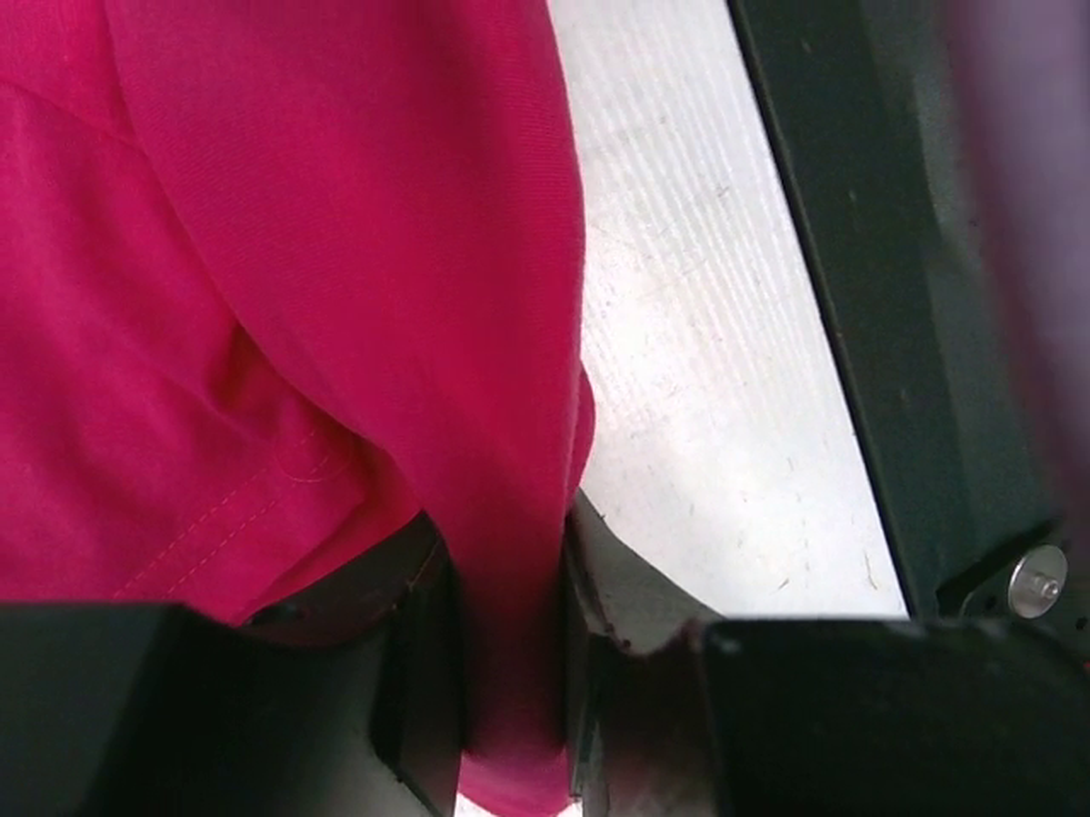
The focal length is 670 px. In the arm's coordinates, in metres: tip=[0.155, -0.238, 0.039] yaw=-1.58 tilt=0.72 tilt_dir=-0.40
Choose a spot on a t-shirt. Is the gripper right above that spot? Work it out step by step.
T-shirt: at (341, 254)
Where the gripper would land: (488, 457)
Gap right in the image: about -0.036 m
Gap up in the image: about 0.052 m
Image right, in the arm's axes = (cos(yaw), sin(yaw)) = (cos(-1.58), sin(-1.58)) = (-0.009, -1.000)
Image up, in the arm's axes = (-sin(yaw), cos(yaw)) = (1.000, -0.009)
Move = gap right * image right + gap up * image up = -0.036 * (-0.009, -1.000) + 0.052 * (1.000, -0.009) = (0.052, 0.036) m
Goal = tip + move = (0.155, -0.238) + (0.052, 0.036) = (0.207, -0.202) m
Length of the move = sqrt(0.052^2 + 0.036^2) = 0.063 m
Lined up (within 0.02 m)? 0.063 >= 0.02, so no
